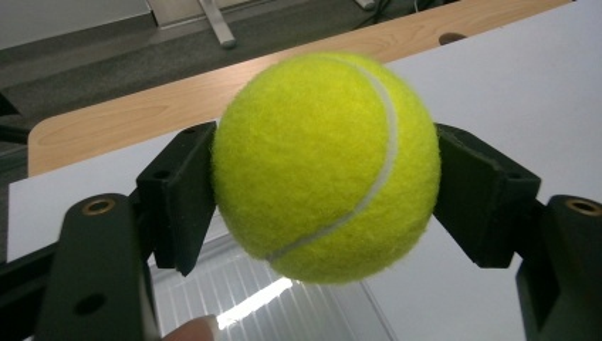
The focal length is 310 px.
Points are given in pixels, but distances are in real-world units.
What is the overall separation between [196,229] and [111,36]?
178.7 centimetres

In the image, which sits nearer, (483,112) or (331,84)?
(331,84)

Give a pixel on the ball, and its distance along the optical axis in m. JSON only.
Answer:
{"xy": [325, 166], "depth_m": 0.077}

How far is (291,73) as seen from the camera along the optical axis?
8.7 cm

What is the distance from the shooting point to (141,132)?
34.6cm

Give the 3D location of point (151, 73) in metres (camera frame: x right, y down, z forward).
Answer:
(-0.654, -0.427, 1.349)

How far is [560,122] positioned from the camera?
0.331 m

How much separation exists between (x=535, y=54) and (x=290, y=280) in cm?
42.7

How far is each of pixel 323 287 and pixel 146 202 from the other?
0.599ft

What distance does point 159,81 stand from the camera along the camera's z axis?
1.320m

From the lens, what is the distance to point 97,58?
1.392m

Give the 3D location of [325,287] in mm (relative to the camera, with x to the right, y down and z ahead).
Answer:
(20, 88, 230)

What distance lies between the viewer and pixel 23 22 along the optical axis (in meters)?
1.359

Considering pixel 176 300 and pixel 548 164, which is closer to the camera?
pixel 176 300

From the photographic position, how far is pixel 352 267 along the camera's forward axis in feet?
0.277

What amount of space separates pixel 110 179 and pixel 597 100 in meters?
0.533

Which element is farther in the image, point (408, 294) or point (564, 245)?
point (408, 294)

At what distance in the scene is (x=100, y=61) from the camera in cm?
138.1
